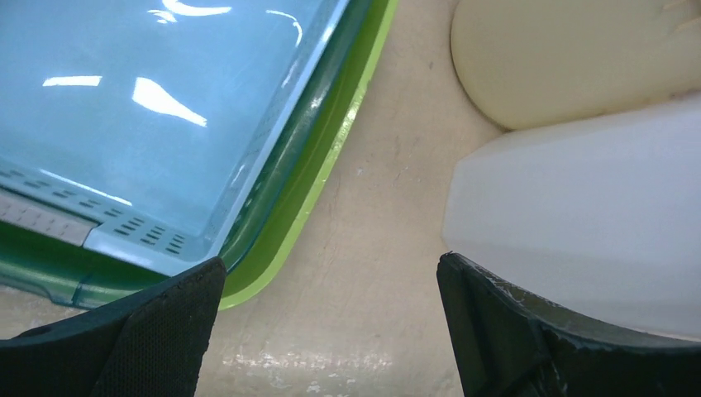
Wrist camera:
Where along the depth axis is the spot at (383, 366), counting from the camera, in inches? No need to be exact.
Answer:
14 inches
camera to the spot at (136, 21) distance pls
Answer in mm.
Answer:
263 millimetres
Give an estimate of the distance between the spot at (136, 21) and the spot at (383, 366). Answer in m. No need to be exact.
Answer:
0.37 metres
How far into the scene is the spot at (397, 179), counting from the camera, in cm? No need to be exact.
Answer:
38 centimetres
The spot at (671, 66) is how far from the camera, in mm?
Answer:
259 millimetres
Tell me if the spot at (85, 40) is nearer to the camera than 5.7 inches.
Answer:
no
